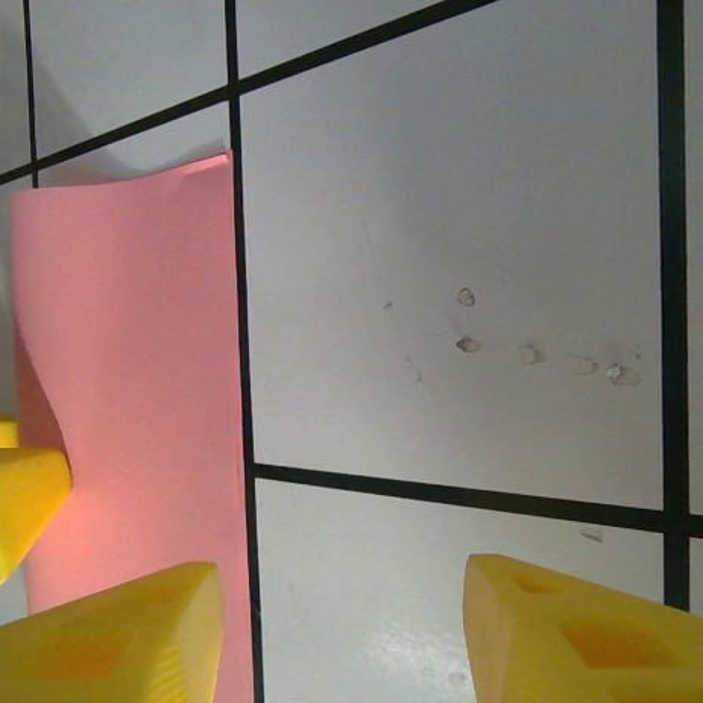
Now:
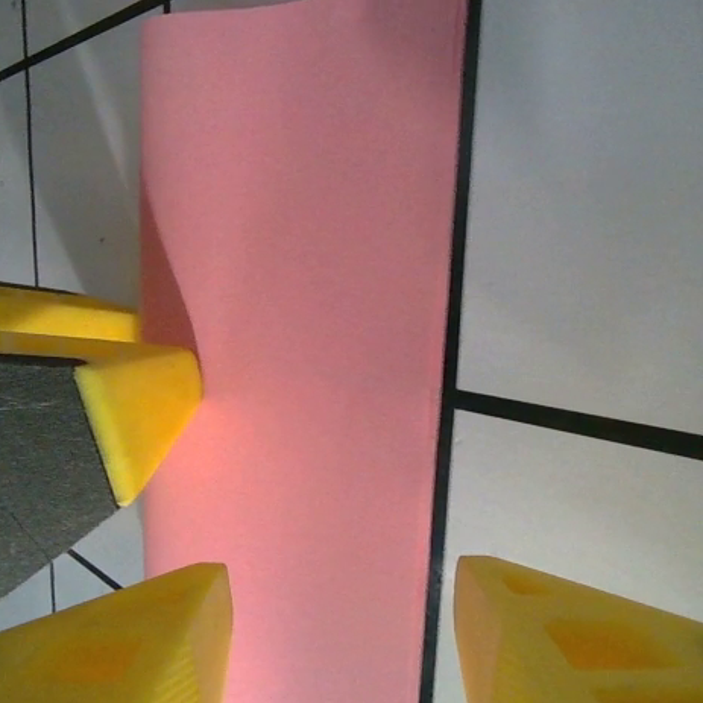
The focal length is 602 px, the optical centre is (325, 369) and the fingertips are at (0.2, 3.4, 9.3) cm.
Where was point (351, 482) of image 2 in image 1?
[191, 546]
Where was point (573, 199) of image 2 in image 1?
[306, 323]
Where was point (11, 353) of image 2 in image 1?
out of view
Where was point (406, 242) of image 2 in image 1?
[211, 354]
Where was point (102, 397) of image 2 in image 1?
out of view
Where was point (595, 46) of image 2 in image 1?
[307, 224]
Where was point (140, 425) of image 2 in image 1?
[12, 515]
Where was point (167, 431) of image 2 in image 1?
[38, 520]
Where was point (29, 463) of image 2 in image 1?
out of view
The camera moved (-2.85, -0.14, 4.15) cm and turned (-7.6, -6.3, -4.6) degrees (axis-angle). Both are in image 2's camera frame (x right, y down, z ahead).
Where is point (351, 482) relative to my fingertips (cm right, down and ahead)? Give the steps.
Same point in image 1: (191, 546)
Lens distortion: small
With the camera's turn undone = (191, 546) rotated by (7.6, 6.3, 4.6) degrees = (252, 451)
Disparity in x = 252 - 351 = -99 px
Pixels from centre = 252 - 325 = -73 px
Depth = (focal length * move right - pixels from centre * move ahead) / disparity = (602 * (-2.85) - (-73) * 4.15) / (-99) = (-1715.7 - (-302.95)) / (-99) = -1412.75 / (-99) = 14.3 cm
Right of the camera = (x - centre x) * depth / focal length = (351 - 325) * 14.3 / 602 = 0.6 cm
Down from the camera = (y - centre y) * depth / focal length = (482 - 369) * 14.3 / 602 = 2.7 cm
Offset = (right, down, depth) - fingertips = (0.6, 2.7, 14.3) - (0.2, 3.4, 9.3) = (0.4, -0.7, 5.0) cm
Would closing now pinch that exact spot? no
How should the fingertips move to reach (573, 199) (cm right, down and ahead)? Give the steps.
Same point in image 1: (306, 323)
Lens distortion: small
With the camera's turn undone = (306, 323) rotated by (7.6, 6.3, 4.6) degrees = (380, 242)
Disparity in x = 380 - 573 = -193 px
Pixels from centre = 380 - 325 = 55 px
Depth = (focal length * move right - pixels from centre * move ahead) / disparity = (602 * (-2.85) - 55 * 4.15) / (-193) = (-1715.7 - 228.25) / (-193) = -1943.95 / (-193) = 10.1 cm
Right of the camera = (x - centre x) * depth / focal length = (573 - 325) * 10.1 / 602 = 4.2 cm
Down from the camera = (y - centre y) * depth / focal length = (199 - 369) * 10.1 / 602 = -2.9 cm
Offset = (right, down, depth) - fingertips = (4.2, -2.9, 10.1) - (0.2, 3.4, 9.3) = (4.0, -6.3, 0.8) cm
Would closing now pinch that exact spot? no
